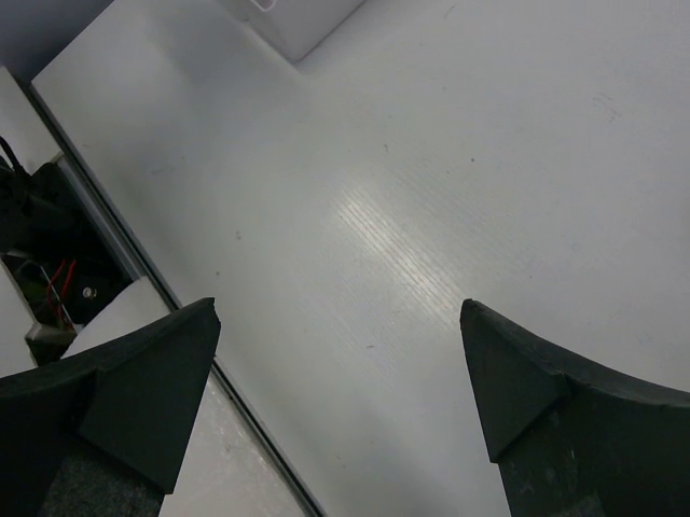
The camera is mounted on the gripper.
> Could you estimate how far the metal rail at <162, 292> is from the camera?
409 mm.
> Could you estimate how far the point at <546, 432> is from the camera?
82 mm.
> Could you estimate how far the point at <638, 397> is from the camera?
65 mm.
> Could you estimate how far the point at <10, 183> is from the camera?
349 mm.
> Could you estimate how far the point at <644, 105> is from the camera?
334 mm.
